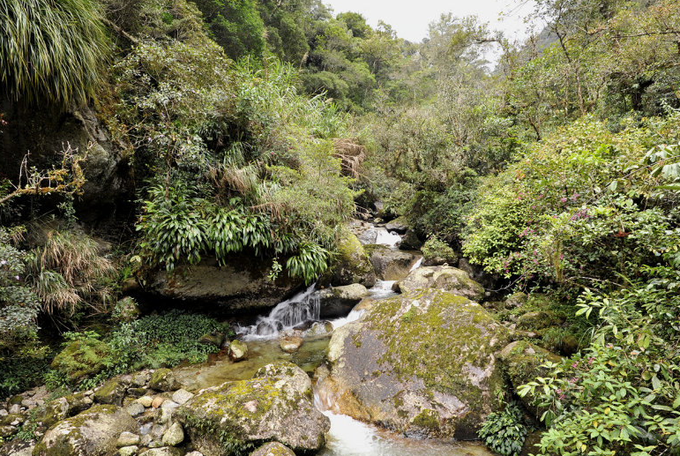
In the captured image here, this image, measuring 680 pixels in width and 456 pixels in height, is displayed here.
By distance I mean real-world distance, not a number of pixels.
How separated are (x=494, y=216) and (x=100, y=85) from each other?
30.5 ft

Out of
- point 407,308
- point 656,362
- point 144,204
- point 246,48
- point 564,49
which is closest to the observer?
point 656,362

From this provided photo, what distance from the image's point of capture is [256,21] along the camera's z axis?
13.1 metres

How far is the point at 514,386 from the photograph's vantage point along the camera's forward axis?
3.90m

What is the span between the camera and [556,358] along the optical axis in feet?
12.9

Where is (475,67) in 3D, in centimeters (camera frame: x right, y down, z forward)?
(1308, -1545, 2882)

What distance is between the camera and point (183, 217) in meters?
5.98

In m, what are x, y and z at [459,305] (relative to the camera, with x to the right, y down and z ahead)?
(2.02, 1.31, 5.11)

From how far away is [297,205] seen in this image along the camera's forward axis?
6746mm

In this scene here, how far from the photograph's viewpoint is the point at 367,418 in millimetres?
4338

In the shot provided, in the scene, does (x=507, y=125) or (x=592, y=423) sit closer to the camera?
(x=592, y=423)

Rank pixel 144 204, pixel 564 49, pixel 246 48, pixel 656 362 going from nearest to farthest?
pixel 656 362
pixel 144 204
pixel 564 49
pixel 246 48

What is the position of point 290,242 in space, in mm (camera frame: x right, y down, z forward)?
(-1125, 341, 6915)

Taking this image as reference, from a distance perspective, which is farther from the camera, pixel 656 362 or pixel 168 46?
pixel 168 46

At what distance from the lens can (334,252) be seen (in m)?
8.28

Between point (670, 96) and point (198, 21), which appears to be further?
point (198, 21)

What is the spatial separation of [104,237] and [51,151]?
198cm

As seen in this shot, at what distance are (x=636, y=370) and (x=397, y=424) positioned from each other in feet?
9.47

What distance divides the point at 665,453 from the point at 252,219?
6296 millimetres

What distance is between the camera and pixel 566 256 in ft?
14.1

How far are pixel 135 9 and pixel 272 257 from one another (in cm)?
704

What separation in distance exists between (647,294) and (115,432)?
600cm

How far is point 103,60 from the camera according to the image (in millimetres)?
6226
